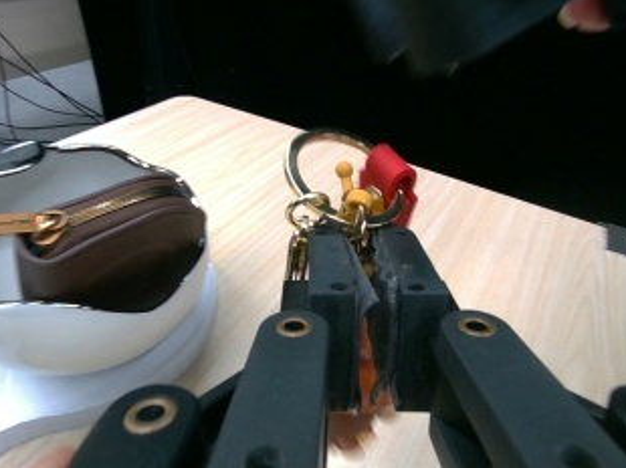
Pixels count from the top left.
How much length does the brown pouch have, in centimeters? 8.5 cm
To pick up the brown pouch, how wide is it across, in centimeters? 5.7 cm
In the actual world, the white bowl at <41, 337> is how far from the brown pouch at <110, 259>, in centimeters? 4.7 cm
Checking: how far is the white bowl from my camera right now, in centimeters? 19.0 cm
